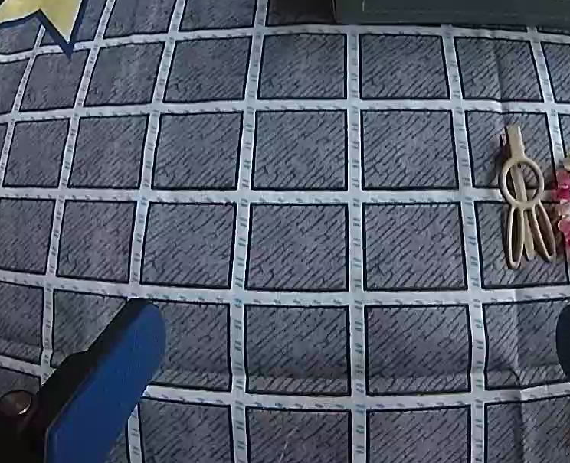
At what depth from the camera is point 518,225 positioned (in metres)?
0.163

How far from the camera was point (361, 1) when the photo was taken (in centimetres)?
17.7

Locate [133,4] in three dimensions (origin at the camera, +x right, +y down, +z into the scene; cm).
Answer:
(-8.2, -11.3, 21.6)

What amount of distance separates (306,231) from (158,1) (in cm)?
14.1

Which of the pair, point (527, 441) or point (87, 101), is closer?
point (527, 441)

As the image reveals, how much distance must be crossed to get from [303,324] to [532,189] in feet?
0.335

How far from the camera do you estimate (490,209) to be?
0.548ft

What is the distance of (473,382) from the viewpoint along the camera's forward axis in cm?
15.5

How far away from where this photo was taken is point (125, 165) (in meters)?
0.193

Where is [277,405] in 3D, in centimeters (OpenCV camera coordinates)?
(-0.4, 6.2, 16.3)

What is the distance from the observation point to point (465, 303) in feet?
0.525

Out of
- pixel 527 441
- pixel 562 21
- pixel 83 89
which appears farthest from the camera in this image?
pixel 83 89

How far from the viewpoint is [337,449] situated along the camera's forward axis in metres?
0.156

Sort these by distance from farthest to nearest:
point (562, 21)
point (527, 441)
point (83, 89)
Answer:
point (83, 89) > point (562, 21) > point (527, 441)

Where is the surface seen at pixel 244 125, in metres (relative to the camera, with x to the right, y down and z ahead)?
(-0.017, -0.043, 0.190)

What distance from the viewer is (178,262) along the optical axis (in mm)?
179

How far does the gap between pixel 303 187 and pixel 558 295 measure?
10.6 centimetres

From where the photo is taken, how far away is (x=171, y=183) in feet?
0.619

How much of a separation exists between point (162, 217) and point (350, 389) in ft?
0.319

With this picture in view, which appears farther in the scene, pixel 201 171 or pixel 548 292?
pixel 201 171

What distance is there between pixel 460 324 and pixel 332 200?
0.066 meters

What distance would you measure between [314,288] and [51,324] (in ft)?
0.369

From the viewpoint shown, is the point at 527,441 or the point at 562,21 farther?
the point at 562,21
